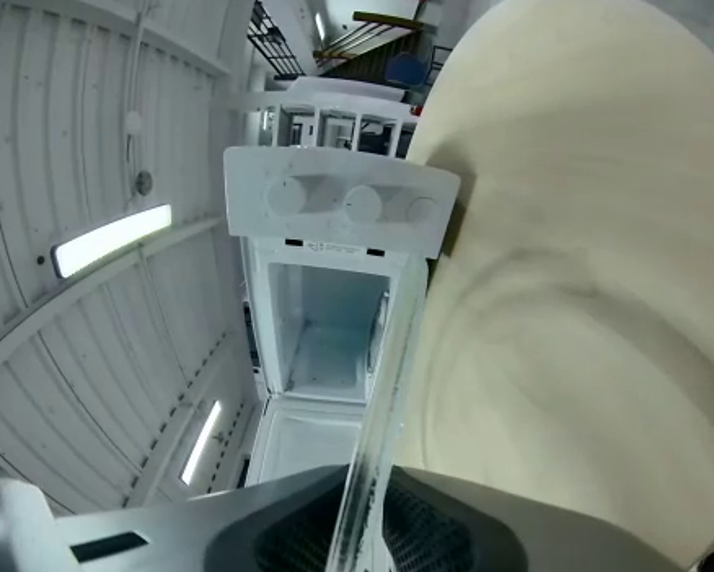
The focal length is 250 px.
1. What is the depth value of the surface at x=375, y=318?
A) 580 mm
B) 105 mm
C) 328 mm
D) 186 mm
A
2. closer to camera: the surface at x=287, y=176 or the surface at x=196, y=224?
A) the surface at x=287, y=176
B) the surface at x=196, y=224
A
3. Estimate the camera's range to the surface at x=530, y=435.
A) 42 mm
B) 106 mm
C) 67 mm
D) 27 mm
B
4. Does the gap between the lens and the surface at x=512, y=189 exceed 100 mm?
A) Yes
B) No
A
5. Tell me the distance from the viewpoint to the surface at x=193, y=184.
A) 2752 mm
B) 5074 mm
A
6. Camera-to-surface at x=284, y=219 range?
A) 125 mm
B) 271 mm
B
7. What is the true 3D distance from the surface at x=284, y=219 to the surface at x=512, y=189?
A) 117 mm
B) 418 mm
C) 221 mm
C
